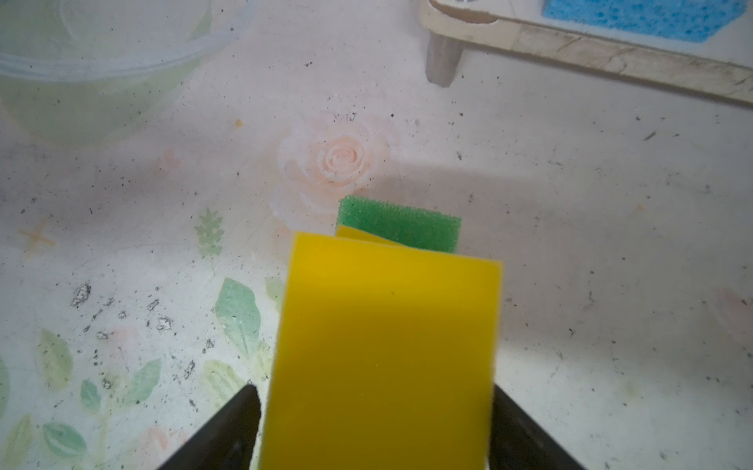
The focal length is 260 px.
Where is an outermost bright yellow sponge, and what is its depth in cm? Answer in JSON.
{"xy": [380, 387], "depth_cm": 8.3}
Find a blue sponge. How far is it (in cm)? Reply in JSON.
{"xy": [665, 18], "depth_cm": 12.1}
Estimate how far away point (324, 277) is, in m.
0.09
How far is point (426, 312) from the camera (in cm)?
8.5
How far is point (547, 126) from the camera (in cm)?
19.2
